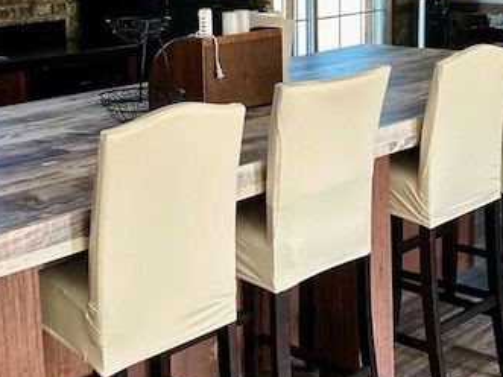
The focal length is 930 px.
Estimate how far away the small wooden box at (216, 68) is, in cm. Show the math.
Edge pixels: (148, 76), (284, 65)
True span ≈ 40.3 cm
Span in pixels = sqrt((284 - 148)^2 + (76 - 65)^2) = 136 px
Depth = focal length * true span / span in pixels = 930 * 40.3 / 136 = 275.6 cm
